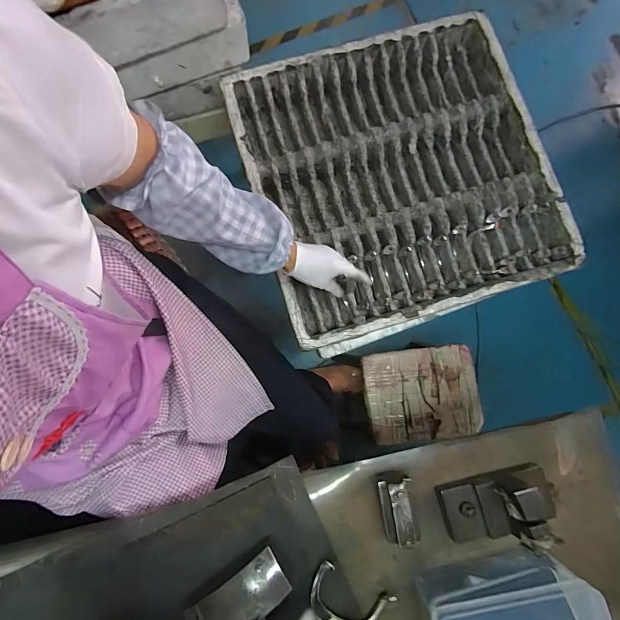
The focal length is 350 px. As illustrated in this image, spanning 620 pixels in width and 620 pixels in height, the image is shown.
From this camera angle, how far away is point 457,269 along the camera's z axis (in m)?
0.67

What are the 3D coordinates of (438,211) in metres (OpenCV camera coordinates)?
(0.238, -0.183, 0.659)

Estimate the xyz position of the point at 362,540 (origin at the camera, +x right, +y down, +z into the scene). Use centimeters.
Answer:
(6.5, 29.6, 44.8)

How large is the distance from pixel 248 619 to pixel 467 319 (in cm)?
125.8

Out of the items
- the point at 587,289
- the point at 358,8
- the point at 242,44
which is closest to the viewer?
the point at 242,44

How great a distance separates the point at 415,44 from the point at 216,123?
443mm

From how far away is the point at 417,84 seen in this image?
2.384 feet

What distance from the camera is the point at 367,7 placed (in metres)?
1.51

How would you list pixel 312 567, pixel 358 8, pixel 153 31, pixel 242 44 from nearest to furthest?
pixel 312 567
pixel 153 31
pixel 242 44
pixel 358 8

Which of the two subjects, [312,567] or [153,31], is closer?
[312,567]

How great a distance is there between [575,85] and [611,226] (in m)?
0.73

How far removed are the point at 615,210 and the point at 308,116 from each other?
1338 millimetres

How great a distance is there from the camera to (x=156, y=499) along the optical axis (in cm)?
47.5

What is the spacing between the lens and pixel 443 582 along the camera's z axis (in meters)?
0.43

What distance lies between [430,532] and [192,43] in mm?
814

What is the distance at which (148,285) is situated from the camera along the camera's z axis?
0.44 metres

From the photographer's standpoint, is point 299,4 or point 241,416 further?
point 299,4

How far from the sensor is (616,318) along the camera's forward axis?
1331 mm

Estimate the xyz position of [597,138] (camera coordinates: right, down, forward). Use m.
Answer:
(1.207, -0.726, 1.525)

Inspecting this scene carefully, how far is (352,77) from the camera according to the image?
0.71 m

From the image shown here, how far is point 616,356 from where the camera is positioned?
131.7 centimetres

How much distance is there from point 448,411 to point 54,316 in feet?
2.82
